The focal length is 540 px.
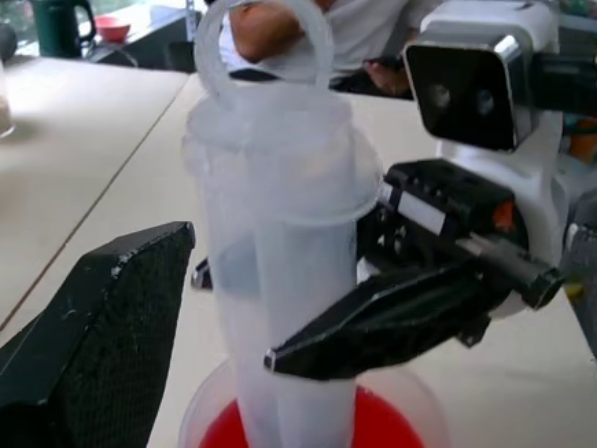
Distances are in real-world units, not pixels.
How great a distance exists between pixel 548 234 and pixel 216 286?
0.395 feet

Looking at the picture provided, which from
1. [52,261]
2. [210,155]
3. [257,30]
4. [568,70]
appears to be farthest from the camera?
[257,30]

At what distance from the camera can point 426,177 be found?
181 mm

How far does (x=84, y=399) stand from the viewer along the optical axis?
6.5cm

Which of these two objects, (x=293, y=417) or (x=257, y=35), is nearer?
(x=293, y=417)

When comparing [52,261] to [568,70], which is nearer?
[568,70]

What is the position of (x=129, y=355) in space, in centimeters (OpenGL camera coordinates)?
(-2.3, -1.8, -7.6)

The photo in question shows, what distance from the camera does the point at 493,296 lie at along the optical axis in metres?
0.162

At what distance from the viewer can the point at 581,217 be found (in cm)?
24.5

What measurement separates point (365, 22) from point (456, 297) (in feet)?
3.133

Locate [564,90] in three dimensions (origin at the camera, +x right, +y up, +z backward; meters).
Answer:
(0.081, 0.041, -0.159)

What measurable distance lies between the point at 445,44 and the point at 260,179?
0.285 feet

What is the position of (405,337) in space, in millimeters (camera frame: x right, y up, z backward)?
(28, -30, -142)

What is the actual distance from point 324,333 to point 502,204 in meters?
0.080

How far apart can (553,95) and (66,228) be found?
14.46 inches

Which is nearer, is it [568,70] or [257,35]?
[568,70]

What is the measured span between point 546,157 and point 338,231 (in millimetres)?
96

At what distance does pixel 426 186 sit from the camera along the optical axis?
17.7cm

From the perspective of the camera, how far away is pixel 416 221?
0.181m

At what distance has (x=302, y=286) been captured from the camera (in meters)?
0.140

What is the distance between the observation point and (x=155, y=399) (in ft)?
0.273

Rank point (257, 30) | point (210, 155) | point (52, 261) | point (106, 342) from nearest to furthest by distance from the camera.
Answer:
point (106, 342) → point (210, 155) → point (52, 261) → point (257, 30)

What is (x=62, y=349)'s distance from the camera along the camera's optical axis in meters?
0.064
